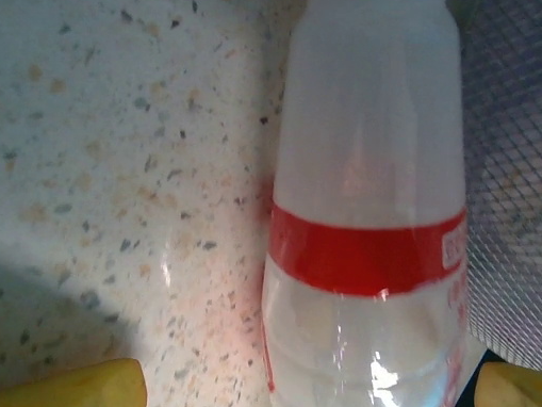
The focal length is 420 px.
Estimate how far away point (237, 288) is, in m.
0.11
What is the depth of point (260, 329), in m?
0.13
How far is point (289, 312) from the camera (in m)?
0.09
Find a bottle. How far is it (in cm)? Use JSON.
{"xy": [365, 279], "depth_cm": 8.2}
